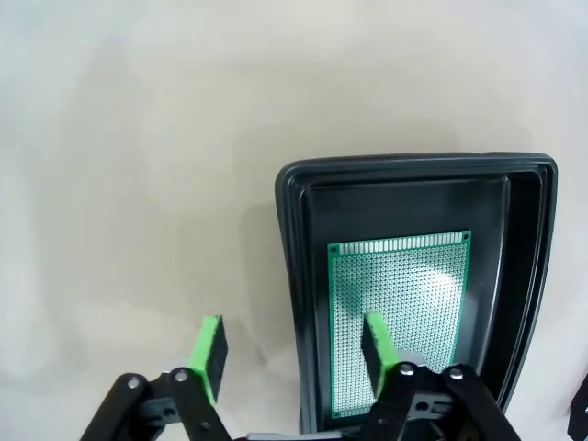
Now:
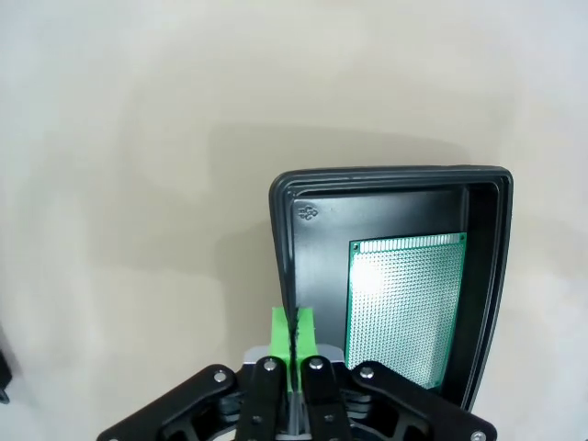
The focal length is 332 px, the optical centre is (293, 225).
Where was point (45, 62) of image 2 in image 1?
out of view
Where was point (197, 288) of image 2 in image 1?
[18, 299]
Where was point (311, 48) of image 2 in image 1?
[70, 49]
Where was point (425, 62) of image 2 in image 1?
[191, 27]
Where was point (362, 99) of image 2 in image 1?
[114, 93]
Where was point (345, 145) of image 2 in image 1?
[100, 149]
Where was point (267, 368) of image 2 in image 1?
on the gripper
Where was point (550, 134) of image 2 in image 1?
[415, 91]
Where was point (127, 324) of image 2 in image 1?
out of view
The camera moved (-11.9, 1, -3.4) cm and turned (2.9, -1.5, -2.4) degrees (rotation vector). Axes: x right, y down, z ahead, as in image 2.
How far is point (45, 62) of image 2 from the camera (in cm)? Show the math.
Same point in image 1: out of view, so can't triangulate
Depth: about 16.0 cm
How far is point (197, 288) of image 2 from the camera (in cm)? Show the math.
Same point in image 1: (18, 299)
Lens distortion: too large to triangulate
Depth: about 19.5 cm
